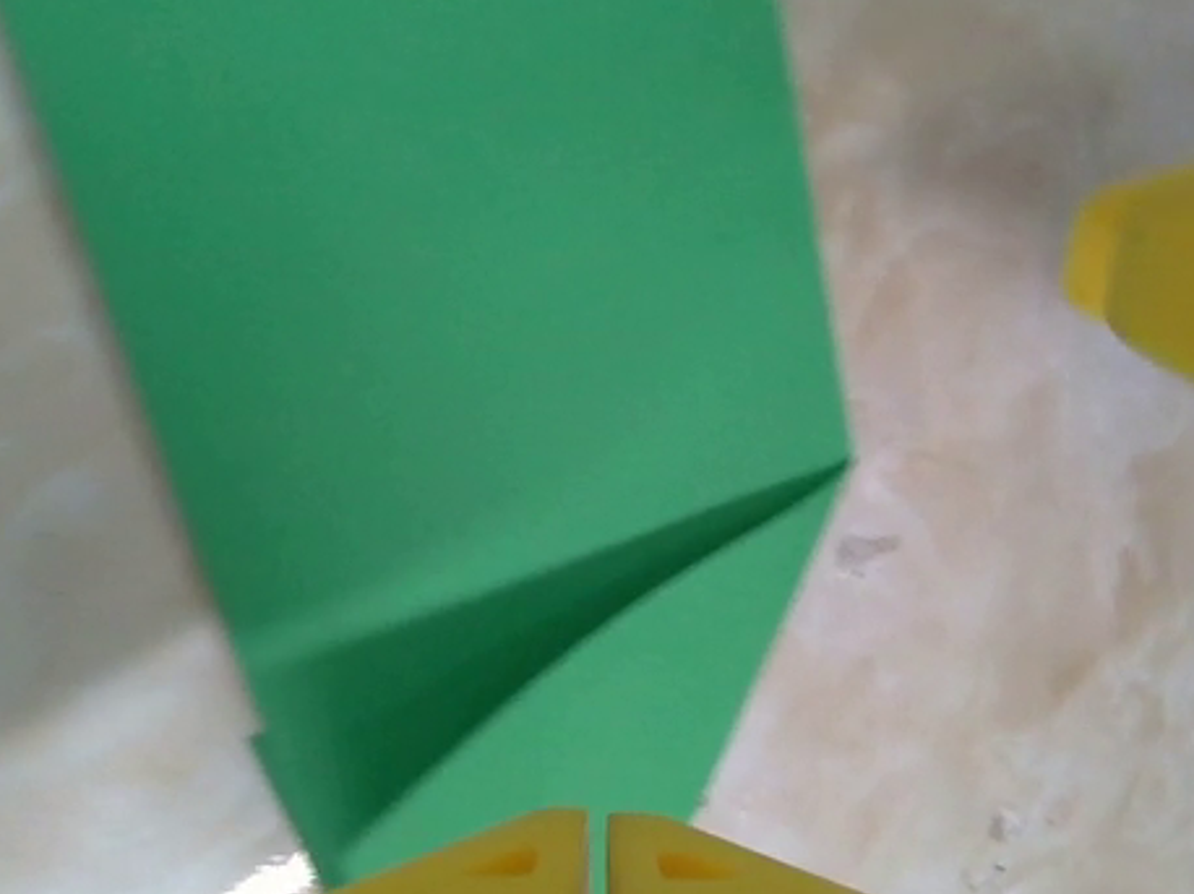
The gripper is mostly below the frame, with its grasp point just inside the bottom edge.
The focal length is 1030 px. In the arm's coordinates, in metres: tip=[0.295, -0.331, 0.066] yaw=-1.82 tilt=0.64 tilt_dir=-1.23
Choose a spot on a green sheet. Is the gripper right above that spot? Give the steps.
Green sheet: at (452, 293)
Going straight down, the gripper lands at: (402, 703)
Gap right in the picture ~ 0.007 m
Gap up in the picture ~ 0.053 m
Picture right, in the arm's axes = (cos(yaw), sin(yaw)) = (cos(-1.82), sin(-1.82)) = (-0.247, -0.969)
Picture up, in the arm's axes = (-sin(yaw), cos(yaw)) = (0.969, -0.247)
Move = gap right * picture right + gap up * picture up = 0.007 * (-0.247, -0.969) + 0.053 * (0.969, -0.247) = (0.050, -0.020) m
New position = tip + move = (0.295, -0.331) + (0.050, -0.020) = (0.345, -0.351) m
Distance to move = sqrt(0.050**2 + (-0.020)**2) = 0.054 m
Lined up (within 0.02 m)? 0.054 >= 0.02, so no
